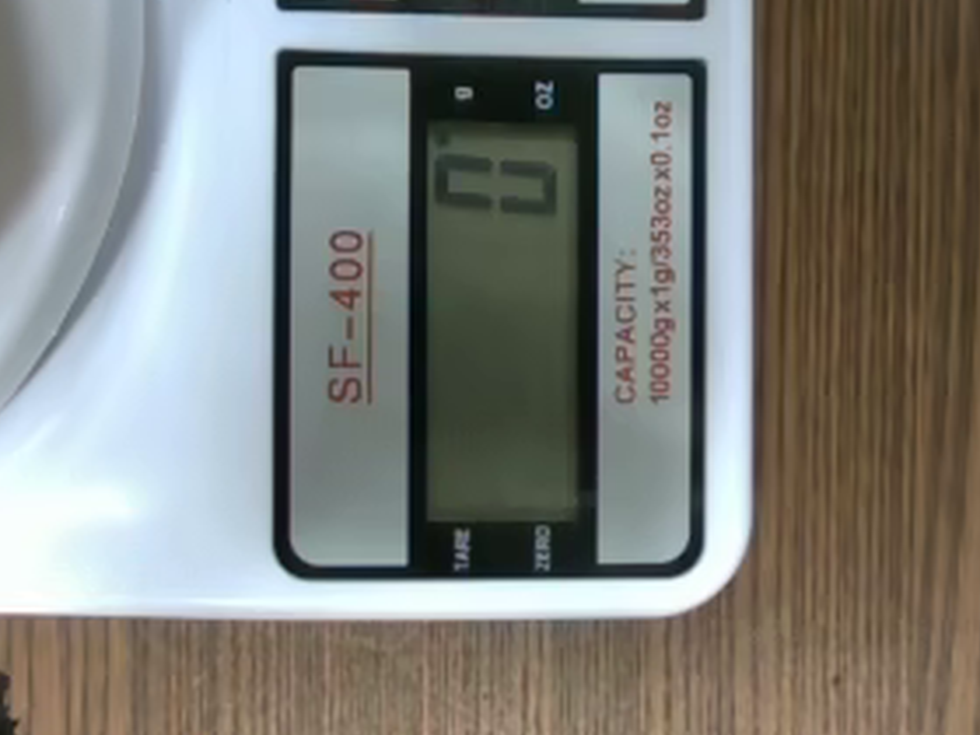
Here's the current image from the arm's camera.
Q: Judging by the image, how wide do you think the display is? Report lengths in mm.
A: 20 millimeters
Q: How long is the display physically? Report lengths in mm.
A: 51 millimeters
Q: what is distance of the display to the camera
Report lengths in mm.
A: 148 millimeters
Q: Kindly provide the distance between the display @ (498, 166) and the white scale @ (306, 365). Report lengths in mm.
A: 36 millimeters
